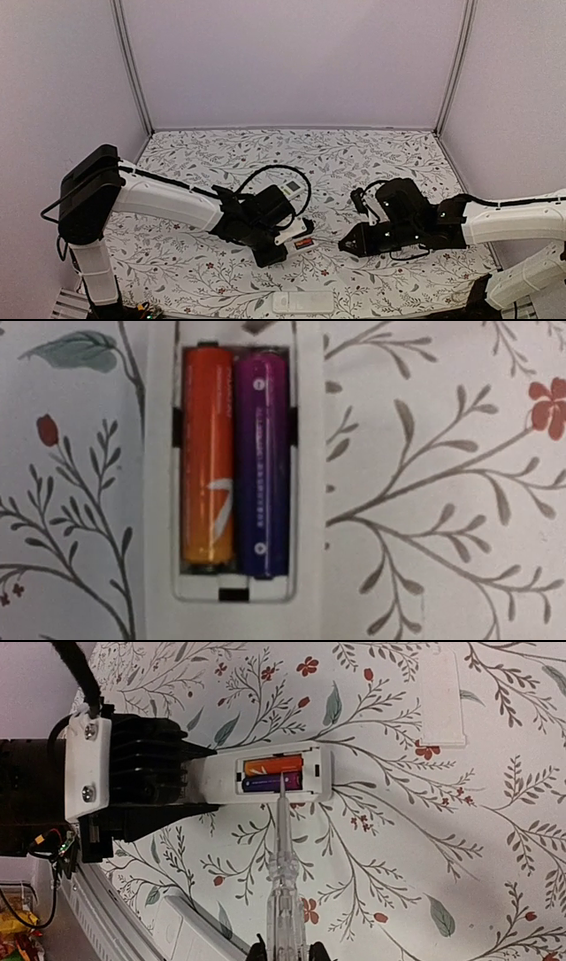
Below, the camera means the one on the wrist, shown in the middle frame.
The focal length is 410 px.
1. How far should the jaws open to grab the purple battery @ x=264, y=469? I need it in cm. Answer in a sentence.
My estimate is 1.0 centimeters.
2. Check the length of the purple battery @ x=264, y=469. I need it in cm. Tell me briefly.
Somewhere around 4.4 centimeters.
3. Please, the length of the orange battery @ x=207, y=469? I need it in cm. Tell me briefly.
4.4 centimeters or so.
